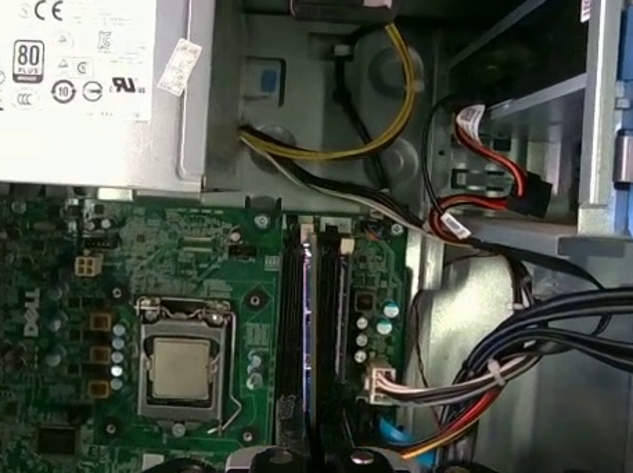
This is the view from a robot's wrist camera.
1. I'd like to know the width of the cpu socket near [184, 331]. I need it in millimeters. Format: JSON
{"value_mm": 46}
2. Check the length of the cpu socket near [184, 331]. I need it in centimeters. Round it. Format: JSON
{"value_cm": 7}
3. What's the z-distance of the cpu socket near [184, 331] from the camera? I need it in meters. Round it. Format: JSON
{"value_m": 0.29}
